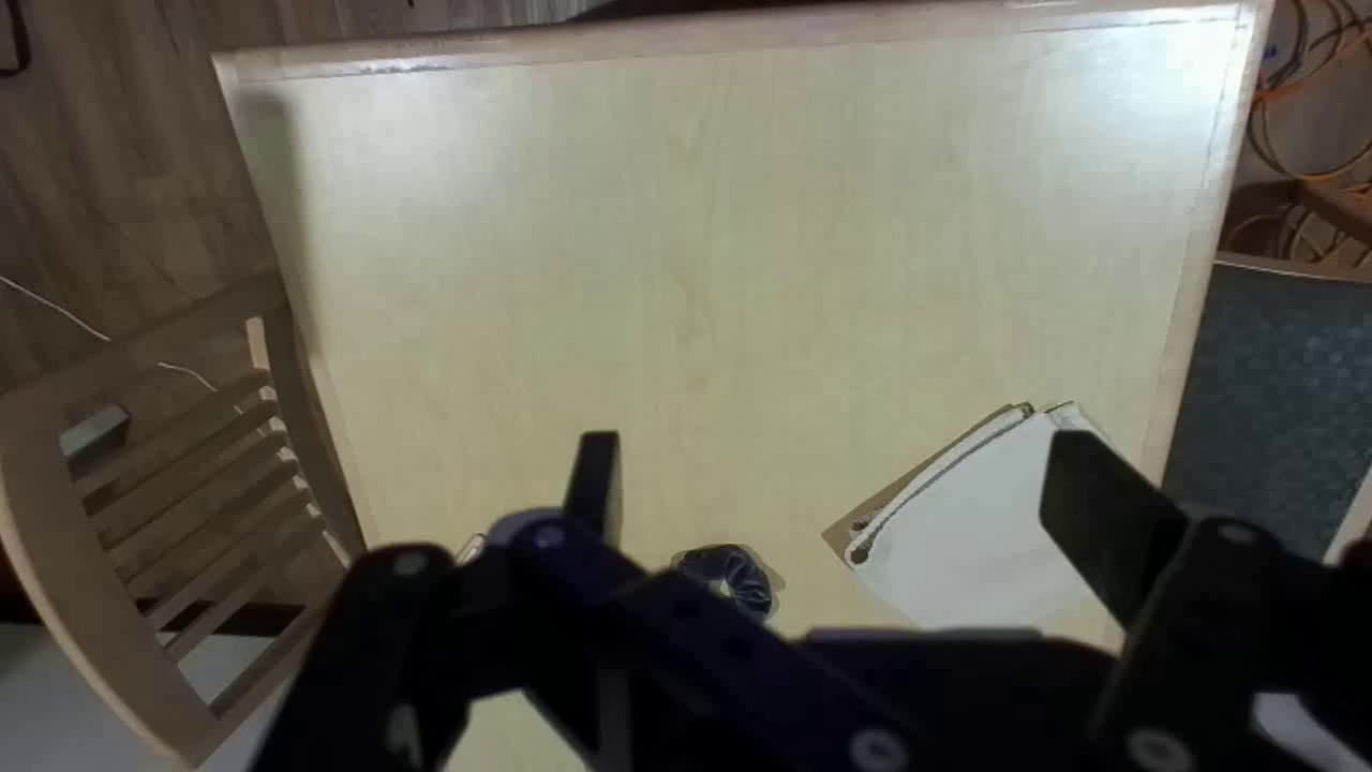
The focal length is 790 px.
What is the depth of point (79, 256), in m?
1.67
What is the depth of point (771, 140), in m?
0.57
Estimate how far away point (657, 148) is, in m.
0.59
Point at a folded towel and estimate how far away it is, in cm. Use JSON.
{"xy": [977, 535], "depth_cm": 68.8}
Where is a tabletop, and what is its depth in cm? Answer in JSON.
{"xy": [696, 268], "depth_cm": 62.4}
